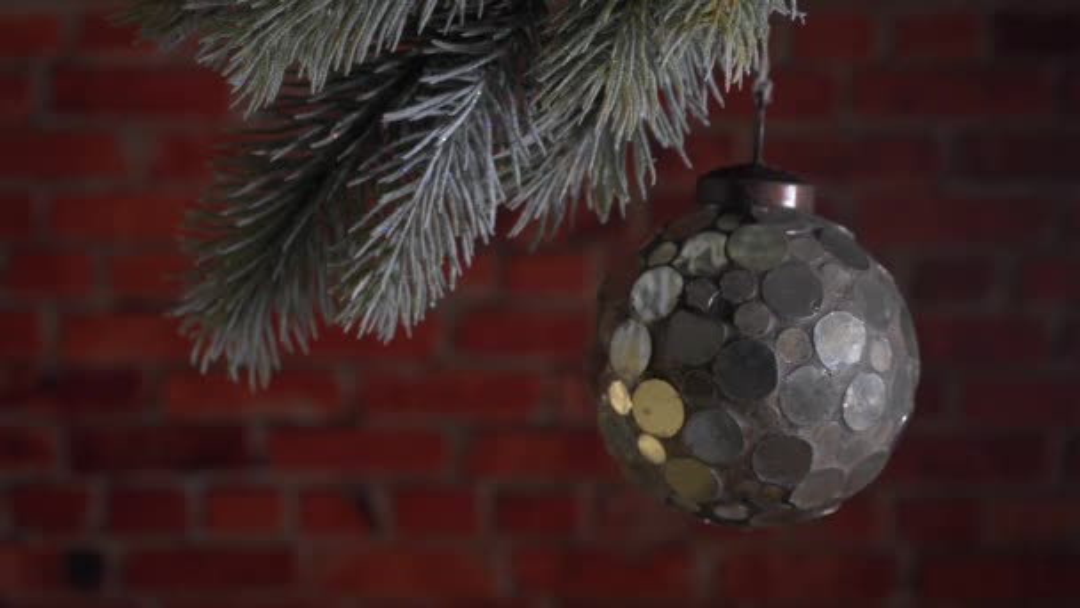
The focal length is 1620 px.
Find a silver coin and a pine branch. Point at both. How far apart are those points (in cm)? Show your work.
Silver coin: pixel (793, 290), depth ≈ 39.0 cm
Pine branch: pixel (283, 221), depth ≈ 42.0 cm
Difference in the image plane ≈ 12.9 cm
Depth difference = 42.0 - 39.0 = 3.0 cm
Total distance = sqrt(difference in the image plane^2 + depth difference^2) = sqrt(12.9^2 + 3.0^2) = 13.2 cm
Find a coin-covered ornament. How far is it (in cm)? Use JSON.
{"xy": [754, 356], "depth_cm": 38.7}
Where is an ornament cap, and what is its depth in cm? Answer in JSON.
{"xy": [755, 187], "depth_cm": 41.0}
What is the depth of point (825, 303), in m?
0.391
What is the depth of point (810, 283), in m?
0.391
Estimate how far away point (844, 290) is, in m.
0.394
